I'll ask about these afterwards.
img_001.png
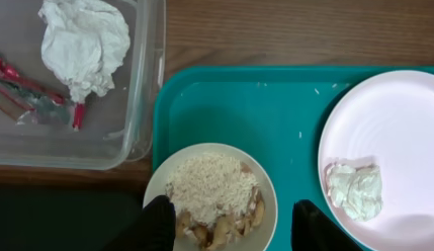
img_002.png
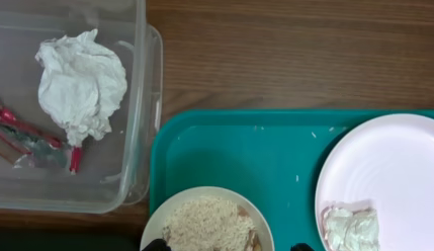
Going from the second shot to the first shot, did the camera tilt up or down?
Down
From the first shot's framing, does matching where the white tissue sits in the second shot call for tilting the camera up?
Yes
